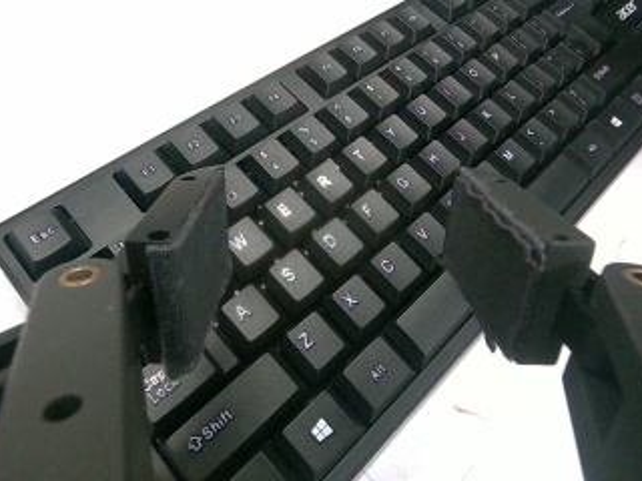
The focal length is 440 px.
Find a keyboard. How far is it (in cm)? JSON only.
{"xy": [526, 89], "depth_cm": 19.7}
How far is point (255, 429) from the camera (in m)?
0.12
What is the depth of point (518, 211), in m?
0.09
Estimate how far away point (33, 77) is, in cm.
18.3
